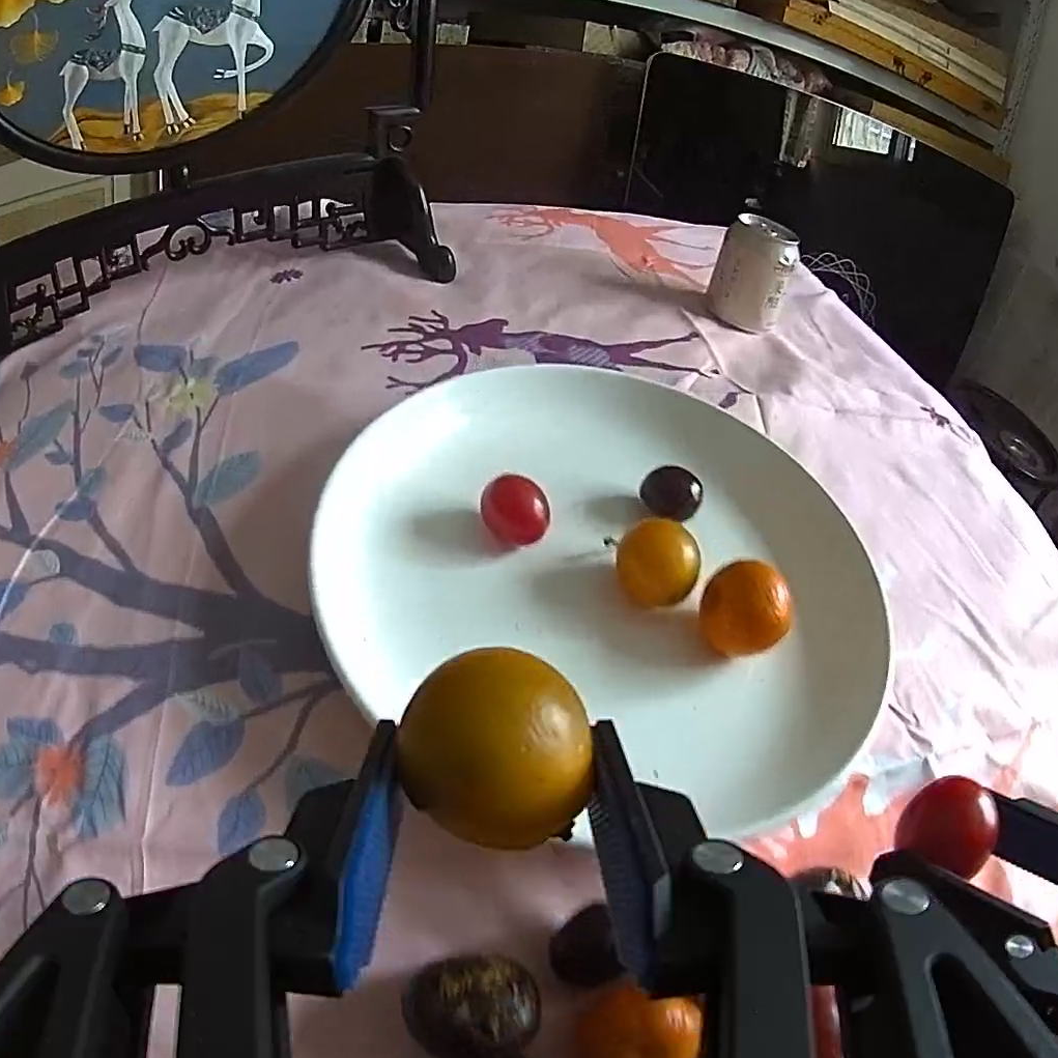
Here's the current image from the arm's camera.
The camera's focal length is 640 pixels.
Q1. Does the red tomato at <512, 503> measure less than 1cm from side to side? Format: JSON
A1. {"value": false}

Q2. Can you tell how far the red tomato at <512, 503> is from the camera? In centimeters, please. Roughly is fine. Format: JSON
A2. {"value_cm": 27}

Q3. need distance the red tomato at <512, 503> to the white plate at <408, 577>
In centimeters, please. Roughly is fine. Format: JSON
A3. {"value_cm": 5}

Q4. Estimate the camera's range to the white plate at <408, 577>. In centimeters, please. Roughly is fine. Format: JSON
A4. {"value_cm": 26}

